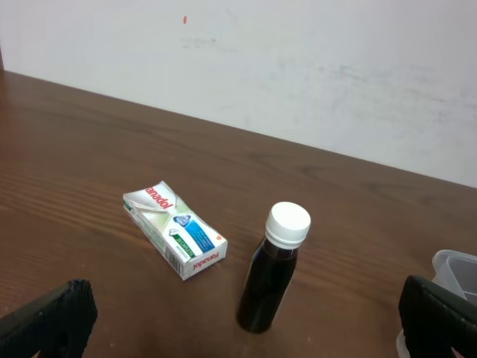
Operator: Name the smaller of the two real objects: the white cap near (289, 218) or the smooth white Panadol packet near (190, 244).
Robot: The white cap
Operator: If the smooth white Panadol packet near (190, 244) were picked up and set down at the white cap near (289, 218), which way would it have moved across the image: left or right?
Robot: Right
